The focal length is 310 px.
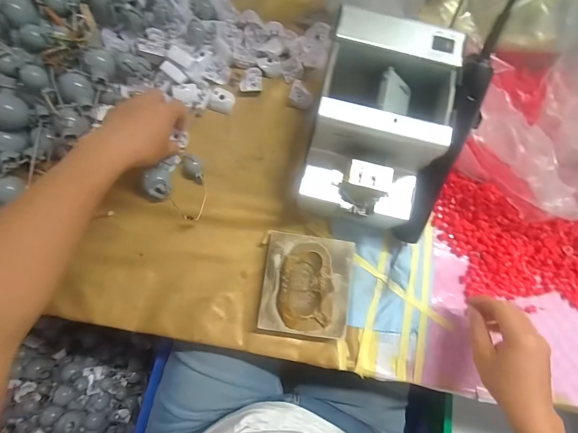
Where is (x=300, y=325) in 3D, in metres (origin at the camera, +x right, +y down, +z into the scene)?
(0.014, 0.127, 0.359)

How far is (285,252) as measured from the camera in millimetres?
377

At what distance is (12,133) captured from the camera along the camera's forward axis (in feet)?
1.245

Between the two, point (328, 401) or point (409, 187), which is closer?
point (409, 187)

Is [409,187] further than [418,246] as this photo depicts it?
No

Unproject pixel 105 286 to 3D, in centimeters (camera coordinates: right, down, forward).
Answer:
(-22.5, 8.6, 38.4)

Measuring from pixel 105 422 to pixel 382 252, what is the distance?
2.133 feet

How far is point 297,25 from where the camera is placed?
1.596 ft

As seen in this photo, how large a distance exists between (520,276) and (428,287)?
0.123 metres

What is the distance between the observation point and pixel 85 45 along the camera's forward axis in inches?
15.24

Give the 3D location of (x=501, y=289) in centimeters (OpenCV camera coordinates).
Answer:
(27.6, 9.5, 40.0)

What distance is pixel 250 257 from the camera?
1.299ft

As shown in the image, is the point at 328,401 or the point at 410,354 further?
the point at 328,401

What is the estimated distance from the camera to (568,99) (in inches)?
16.31

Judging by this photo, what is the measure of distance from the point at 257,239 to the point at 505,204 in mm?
327

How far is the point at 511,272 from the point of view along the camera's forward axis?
403mm

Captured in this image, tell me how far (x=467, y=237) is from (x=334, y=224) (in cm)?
17.5

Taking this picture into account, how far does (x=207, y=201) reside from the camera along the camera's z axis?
407 mm

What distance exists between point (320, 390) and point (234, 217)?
325 mm

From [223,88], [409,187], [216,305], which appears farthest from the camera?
[223,88]

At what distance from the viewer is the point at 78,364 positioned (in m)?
0.612

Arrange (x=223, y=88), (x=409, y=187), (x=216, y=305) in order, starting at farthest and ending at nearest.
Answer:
(x=223, y=88), (x=216, y=305), (x=409, y=187)

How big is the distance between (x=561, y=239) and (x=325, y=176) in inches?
13.21
